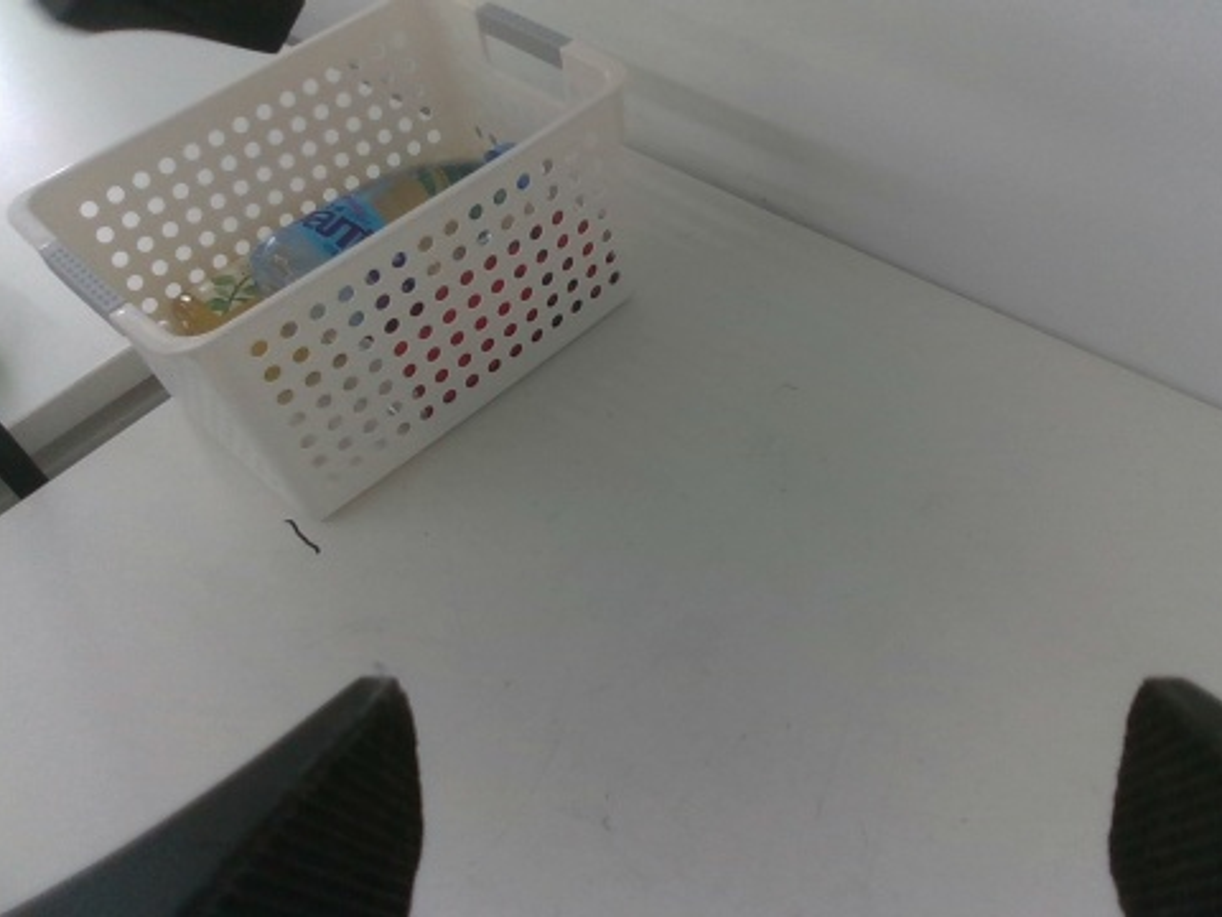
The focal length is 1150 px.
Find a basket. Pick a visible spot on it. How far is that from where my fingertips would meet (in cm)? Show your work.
Where the fingertips would meet: pixel (769, 763), depth ≈ 11.9 cm
Basket: pixel (357, 365), depth ≈ 55.6 cm
Ahead = object depth - fingertip depth = 55.6 - 11.9 = 43.7 cm
Right of the fingertips ≈ -17.4 cm
Down from the fingertips ≈ -7.5 cm
Total distance = √(ahead² + right² + down²) = √(43.7² + (-17.4)² + (-7.5)²) = 47.6 cm
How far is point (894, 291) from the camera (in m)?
0.683
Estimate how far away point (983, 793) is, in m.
0.483
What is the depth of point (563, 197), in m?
0.604
